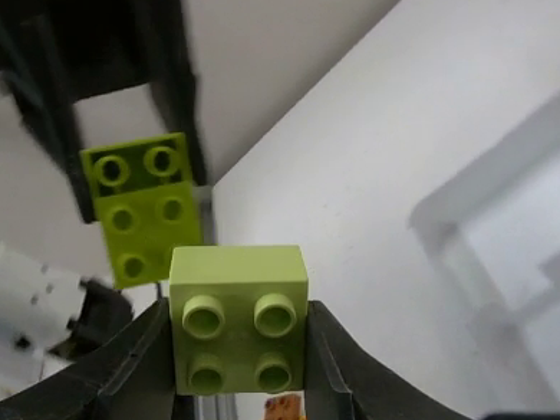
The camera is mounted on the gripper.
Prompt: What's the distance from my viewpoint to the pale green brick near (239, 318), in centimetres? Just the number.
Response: 12.6

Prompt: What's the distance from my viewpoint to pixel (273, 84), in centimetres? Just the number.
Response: 75.7

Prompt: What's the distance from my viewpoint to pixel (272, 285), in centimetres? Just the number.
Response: 12.4

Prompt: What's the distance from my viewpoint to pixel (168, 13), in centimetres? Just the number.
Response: 19.6

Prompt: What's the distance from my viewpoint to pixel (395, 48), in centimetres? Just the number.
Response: 65.3

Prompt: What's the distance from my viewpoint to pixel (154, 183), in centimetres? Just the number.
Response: 18.0

